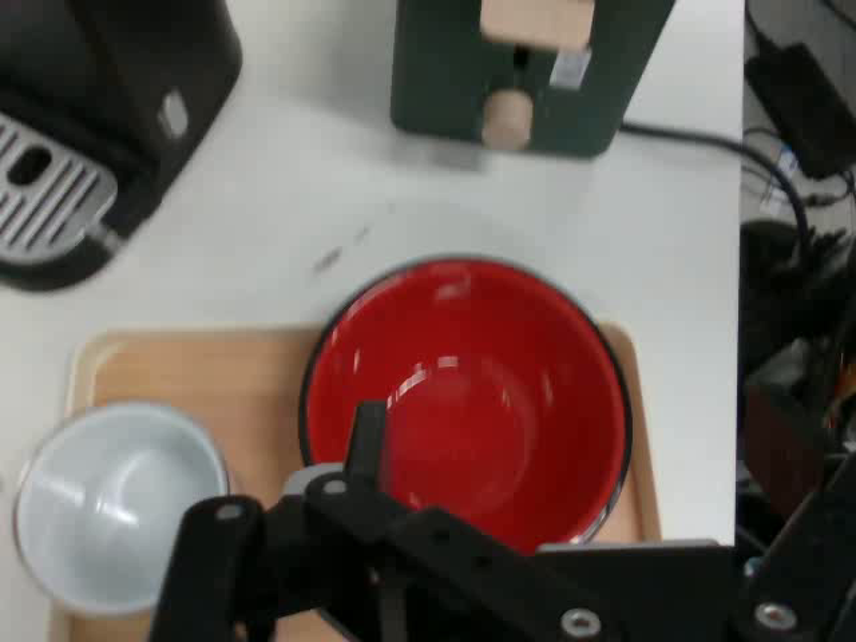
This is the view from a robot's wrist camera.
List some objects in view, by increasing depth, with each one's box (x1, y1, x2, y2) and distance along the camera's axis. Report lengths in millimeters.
- white cup: [13, 403, 229, 617]; 394 mm
- black coffee machine: [0, 0, 241, 290]; 411 mm
- red bowl: [300, 259, 631, 552]; 433 mm
- wooden tray: [51, 325, 661, 642]; 440 mm
- black power adapter: [745, 16, 856, 179]; 1152 mm

